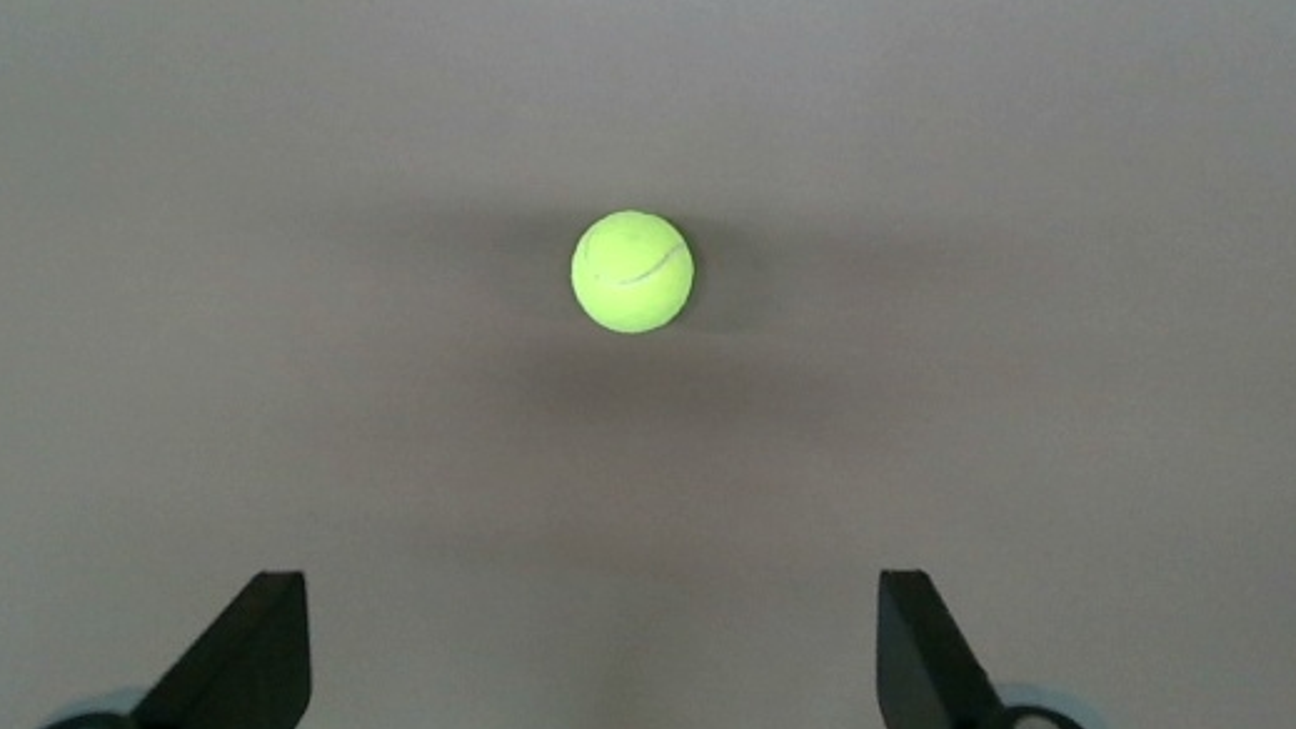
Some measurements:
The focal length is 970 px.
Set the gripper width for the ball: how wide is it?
66 mm
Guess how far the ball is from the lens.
497 mm
